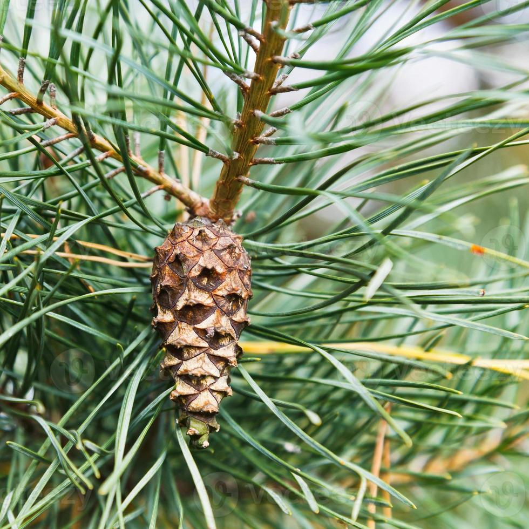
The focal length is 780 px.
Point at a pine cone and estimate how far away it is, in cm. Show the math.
Location: (201, 316)
Edge pixels: (199, 445), (201, 217)
Size in the image = √((201 − 199)² + (445 − 217)²) = 228 px
Real size ≈ 4.4 cm
Distance = focal length × real size / size in the image = 780 × 4.4 / 228 = 15.1 cm
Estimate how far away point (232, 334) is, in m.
0.151
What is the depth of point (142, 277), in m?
0.178
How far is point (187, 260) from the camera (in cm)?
15.2
